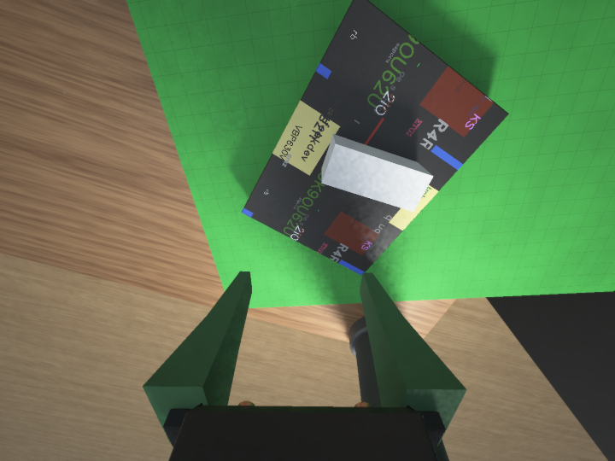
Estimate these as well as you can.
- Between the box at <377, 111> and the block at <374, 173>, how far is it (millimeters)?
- 56 mm
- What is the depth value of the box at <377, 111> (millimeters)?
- 220 mm
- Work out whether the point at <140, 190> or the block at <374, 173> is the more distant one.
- the point at <140, 190>
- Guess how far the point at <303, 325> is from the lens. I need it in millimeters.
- 403 mm
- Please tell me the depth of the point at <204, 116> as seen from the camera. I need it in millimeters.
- 262 mm
